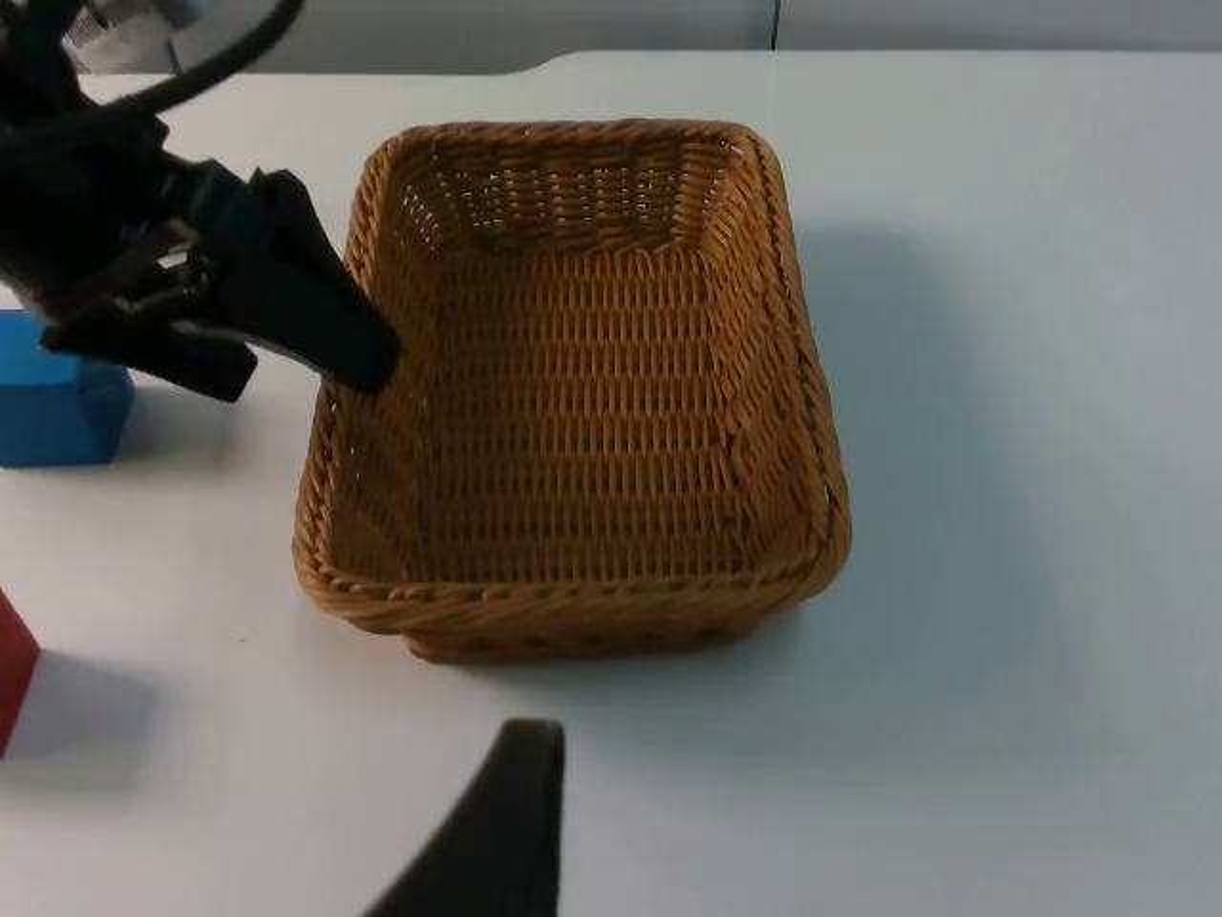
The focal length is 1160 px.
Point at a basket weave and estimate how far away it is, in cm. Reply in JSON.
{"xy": [592, 467], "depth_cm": 51.2}
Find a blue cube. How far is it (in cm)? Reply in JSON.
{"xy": [65, 402], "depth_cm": 49.3}
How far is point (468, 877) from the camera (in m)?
0.084
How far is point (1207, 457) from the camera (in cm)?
51.5
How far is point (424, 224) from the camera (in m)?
0.581
